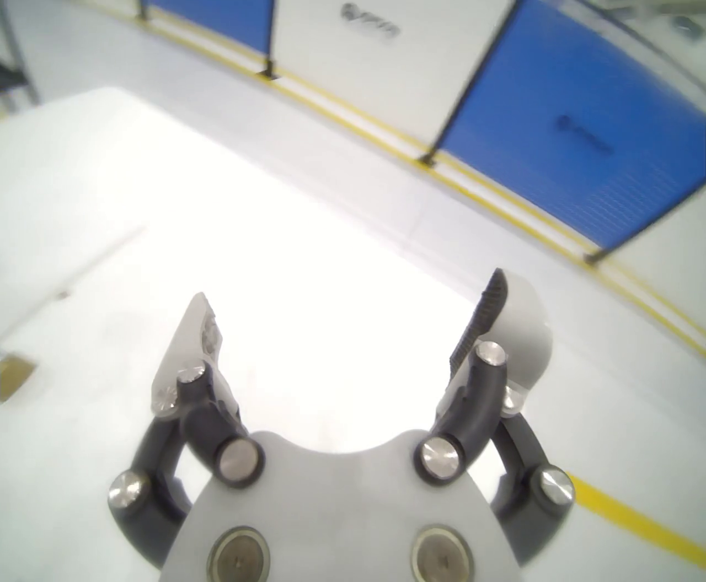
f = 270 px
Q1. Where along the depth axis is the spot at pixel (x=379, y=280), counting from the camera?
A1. 16.8in

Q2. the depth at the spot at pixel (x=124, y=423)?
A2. 9.6in

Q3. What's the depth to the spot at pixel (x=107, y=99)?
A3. 19.2in

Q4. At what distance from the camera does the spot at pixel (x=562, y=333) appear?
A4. 54.5in

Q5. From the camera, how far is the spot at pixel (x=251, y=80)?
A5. 75.7in

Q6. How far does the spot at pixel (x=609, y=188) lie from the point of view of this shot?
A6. 61.8in

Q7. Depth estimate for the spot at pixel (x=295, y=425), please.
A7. 11.3in

